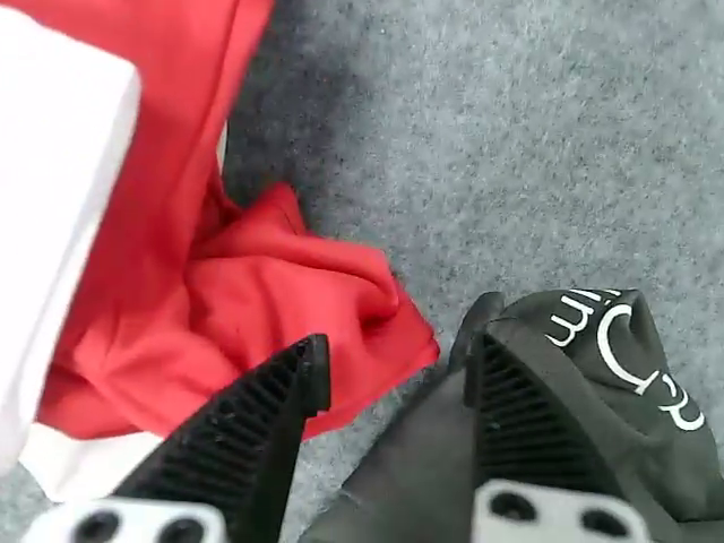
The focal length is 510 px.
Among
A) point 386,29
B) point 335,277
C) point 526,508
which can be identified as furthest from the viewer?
point 386,29

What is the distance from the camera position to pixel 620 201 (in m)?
0.193

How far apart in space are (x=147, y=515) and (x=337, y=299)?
7.3 centimetres

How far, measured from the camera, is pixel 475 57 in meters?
0.181

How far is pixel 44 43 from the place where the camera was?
0.082 m

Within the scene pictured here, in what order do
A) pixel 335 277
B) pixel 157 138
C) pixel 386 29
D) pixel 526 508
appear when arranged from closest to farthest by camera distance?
pixel 526 508 < pixel 157 138 < pixel 335 277 < pixel 386 29

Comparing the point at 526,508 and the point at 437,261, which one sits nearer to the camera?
the point at 526,508

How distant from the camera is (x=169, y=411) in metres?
0.106

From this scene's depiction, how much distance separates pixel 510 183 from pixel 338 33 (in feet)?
0.267

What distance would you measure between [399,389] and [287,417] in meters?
0.112

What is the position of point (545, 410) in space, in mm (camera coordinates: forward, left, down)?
(97, -37, 27)

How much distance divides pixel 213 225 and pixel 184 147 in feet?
0.136

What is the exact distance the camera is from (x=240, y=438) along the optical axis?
92 mm

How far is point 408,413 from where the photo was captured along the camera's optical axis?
0.203 m

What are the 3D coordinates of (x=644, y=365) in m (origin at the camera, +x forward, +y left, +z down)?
(0.174, -0.100, 0.034)

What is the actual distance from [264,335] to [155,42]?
6.6cm

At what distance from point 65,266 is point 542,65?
16.4 cm

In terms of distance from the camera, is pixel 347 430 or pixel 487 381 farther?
pixel 347 430

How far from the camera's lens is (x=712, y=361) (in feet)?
0.684

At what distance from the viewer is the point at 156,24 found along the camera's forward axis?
0.095 meters

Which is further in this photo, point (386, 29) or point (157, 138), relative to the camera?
point (386, 29)

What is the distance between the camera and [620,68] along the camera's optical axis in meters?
0.182

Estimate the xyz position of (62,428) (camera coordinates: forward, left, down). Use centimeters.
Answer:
(11.0, 6.1, 3.5)
